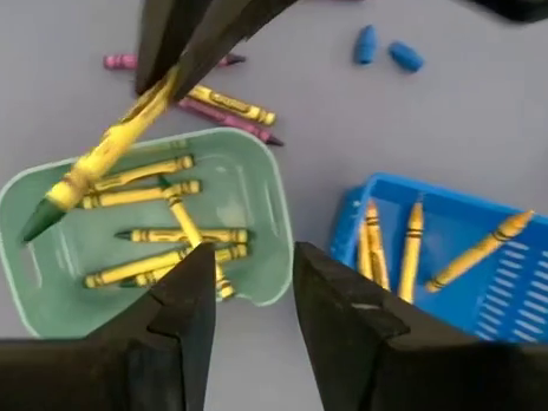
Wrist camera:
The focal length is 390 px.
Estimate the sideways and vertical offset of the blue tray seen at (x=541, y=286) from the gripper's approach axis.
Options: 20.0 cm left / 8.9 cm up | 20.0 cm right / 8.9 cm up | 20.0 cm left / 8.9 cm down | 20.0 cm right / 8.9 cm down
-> 20.0 cm right / 8.9 cm down
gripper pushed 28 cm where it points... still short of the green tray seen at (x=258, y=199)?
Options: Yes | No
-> No
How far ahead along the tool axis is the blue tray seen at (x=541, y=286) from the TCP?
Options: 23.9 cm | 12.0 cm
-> 12.0 cm
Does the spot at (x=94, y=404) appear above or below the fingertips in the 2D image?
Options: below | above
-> below
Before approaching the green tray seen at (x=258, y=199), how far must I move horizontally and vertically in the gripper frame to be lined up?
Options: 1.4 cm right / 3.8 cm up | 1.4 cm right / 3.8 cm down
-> 1.4 cm right / 3.8 cm down
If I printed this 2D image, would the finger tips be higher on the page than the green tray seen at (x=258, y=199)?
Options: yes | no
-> no
